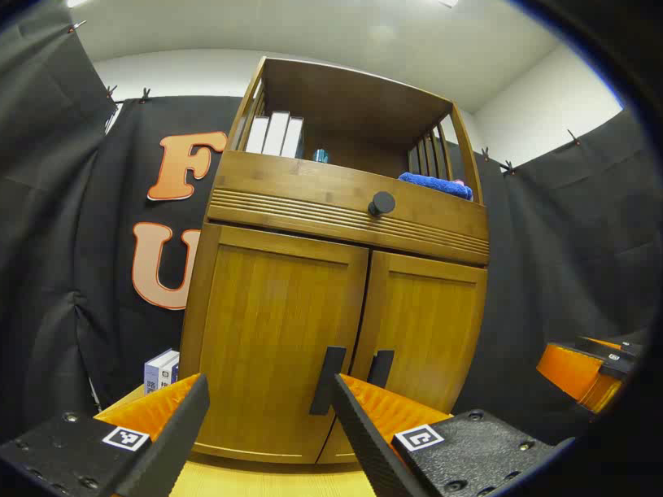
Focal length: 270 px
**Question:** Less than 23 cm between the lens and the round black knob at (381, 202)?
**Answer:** no

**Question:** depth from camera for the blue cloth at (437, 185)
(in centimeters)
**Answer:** 53.0 cm

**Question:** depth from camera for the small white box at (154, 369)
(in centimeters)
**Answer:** 42.2 cm

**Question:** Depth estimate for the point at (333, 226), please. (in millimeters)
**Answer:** 437 mm

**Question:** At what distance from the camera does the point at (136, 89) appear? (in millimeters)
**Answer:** 864 mm

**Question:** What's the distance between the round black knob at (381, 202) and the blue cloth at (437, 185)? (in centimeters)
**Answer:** 19.9 cm

